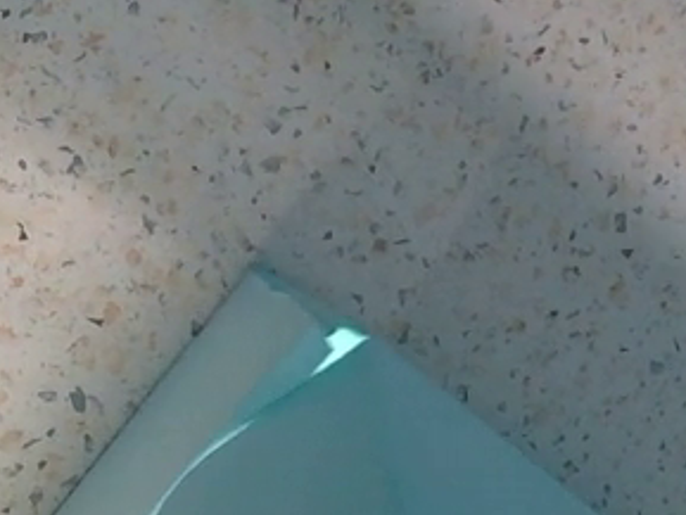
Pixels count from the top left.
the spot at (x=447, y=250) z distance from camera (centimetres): 19.6
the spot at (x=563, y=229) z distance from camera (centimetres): 20.6
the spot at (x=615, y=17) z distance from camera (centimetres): 19.7
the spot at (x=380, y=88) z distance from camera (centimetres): 18.1
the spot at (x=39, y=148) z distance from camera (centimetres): 15.9
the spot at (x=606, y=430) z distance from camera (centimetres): 22.7
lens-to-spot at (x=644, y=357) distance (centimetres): 22.5
